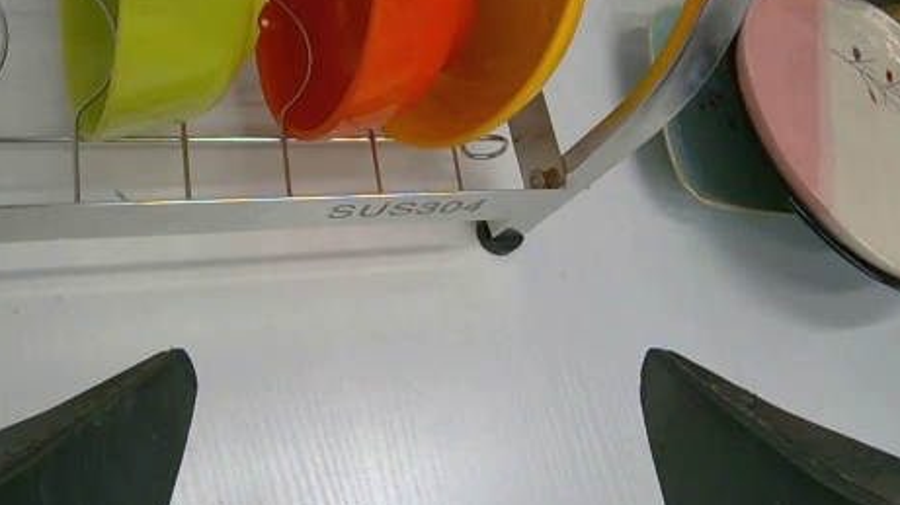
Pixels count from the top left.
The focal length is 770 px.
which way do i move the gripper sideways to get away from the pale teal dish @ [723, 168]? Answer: left
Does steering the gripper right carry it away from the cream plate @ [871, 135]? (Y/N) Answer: N
